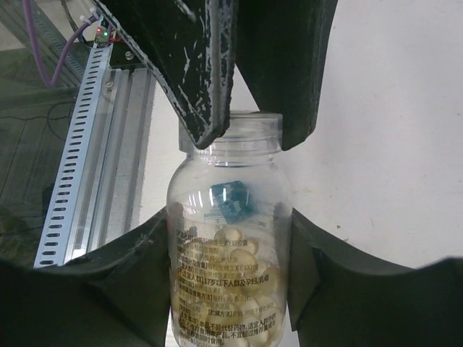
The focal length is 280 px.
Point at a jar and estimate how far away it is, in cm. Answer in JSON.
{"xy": [230, 209], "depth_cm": 9.4}
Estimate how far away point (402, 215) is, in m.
0.304
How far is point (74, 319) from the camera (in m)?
0.054
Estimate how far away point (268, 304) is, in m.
0.101
